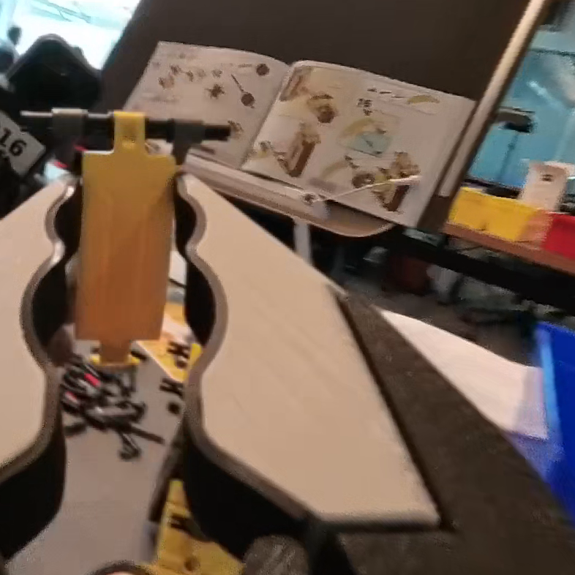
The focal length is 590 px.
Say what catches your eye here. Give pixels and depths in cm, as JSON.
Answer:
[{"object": "open instruction booklet", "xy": [292, 115], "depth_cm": 58.9}]

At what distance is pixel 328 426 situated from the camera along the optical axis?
0.261 feet

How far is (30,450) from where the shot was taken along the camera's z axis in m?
0.066

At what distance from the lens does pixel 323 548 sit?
0.225 ft

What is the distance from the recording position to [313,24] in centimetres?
61.8

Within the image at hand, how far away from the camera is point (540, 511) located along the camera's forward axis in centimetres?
7.6

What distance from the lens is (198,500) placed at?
7.9 centimetres

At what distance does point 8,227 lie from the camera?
0.333ft

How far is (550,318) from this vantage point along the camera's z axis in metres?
4.534
